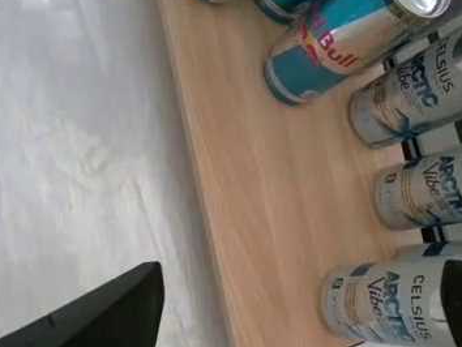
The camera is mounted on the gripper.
My fingers vs the blue-and-silver beverage can at (362, 15): how far apart, left to right in centimeters? Use a full sentence. -> The left-right offset of the blue-and-silver beverage can at (362, 15) with respect to the end effector is 4.5 centimetres to the right.
